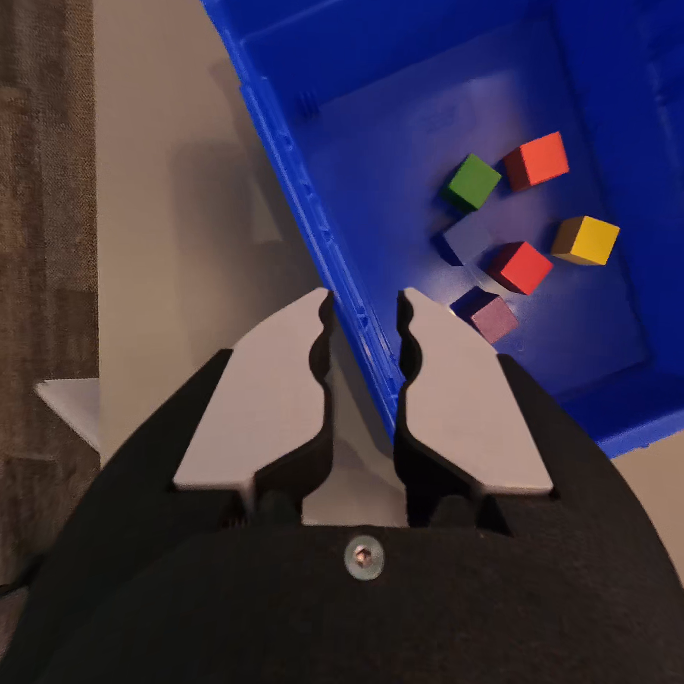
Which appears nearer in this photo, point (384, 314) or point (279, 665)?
point (279, 665)

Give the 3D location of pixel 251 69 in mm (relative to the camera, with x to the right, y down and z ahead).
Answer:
(-40, -124, 152)

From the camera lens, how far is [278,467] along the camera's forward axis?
69 millimetres

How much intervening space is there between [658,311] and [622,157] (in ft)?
0.353

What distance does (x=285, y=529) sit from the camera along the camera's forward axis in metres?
0.056

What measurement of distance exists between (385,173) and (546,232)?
0.401 feet

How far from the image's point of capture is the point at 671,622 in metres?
0.047

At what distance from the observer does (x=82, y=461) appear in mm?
1110

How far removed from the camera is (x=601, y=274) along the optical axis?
235 millimetres

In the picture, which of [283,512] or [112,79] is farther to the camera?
[112,79]

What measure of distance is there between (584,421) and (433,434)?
0.218 metres

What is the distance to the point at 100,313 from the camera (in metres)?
0.259

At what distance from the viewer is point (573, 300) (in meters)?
0.241

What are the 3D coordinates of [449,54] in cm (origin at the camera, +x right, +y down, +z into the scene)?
(7.2, -18.9, 20.8)

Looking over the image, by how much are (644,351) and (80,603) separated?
0.328m

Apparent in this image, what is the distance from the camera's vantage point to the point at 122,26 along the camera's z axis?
0.215 meters

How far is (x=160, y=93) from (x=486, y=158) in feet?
0.721

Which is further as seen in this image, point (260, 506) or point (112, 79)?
point (112, 79)

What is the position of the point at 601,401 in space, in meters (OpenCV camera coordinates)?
(0.188, 0.042, 0.239)

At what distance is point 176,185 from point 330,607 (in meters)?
0.259

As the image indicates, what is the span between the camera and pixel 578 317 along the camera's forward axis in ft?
0.798
